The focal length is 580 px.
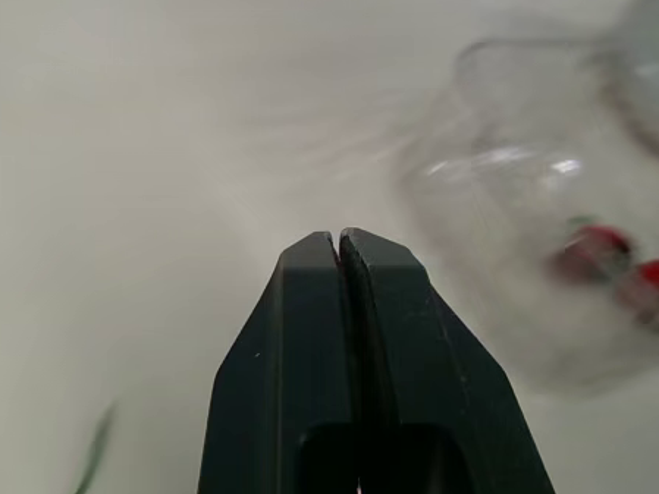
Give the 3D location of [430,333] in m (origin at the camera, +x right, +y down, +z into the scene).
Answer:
(0.012, 0.010, 0.069)

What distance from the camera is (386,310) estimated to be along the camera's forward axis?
2.78 inches

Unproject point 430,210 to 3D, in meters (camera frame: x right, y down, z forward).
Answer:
(0.050, -0.018, 0.292)

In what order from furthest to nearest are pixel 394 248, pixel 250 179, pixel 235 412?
1. pixel 250 179
2. pixel 394 248
3. pixel 235 412

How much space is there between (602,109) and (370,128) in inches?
8.48

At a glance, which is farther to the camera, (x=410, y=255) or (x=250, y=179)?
(x=250, y=179)

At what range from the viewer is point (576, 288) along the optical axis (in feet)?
0.98

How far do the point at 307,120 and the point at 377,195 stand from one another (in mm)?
54

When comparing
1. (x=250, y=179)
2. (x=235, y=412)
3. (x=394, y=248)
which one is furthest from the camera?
(x=250, y=179)

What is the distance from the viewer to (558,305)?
0.29 metres

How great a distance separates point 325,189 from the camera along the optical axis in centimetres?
27.2

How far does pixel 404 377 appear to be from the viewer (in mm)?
64

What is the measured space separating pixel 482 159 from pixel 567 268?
75mm

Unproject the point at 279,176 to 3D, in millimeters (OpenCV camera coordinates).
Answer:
(-23, -32, 266)

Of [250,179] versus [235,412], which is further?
[250,179]

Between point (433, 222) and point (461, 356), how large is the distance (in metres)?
0.22

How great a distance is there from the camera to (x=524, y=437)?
6.3 cm

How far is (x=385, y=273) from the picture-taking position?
77 millimetres

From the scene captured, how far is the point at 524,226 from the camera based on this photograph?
31.1cm

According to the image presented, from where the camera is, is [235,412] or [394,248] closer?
[235,412]

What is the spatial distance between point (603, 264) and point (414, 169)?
0.10m

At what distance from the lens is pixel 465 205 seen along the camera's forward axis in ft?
1.00
